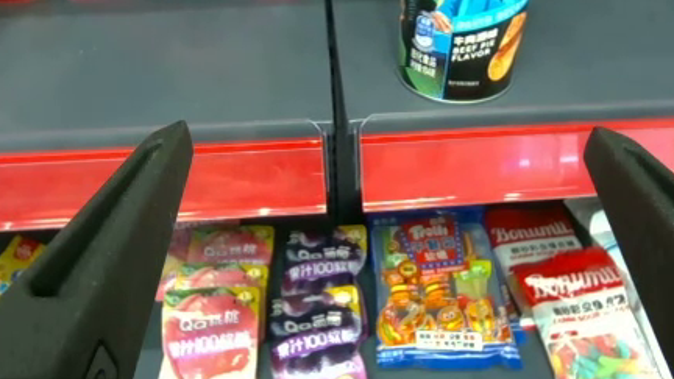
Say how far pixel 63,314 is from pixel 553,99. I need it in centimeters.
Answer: 25.7 centimeters
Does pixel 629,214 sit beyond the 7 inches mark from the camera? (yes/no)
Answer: no
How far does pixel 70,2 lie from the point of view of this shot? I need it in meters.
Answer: 0.377 meters
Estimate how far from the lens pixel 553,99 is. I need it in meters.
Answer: 0.268 meters
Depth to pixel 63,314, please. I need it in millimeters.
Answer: 75 millimeters
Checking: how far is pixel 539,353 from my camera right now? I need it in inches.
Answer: 23.2 inches
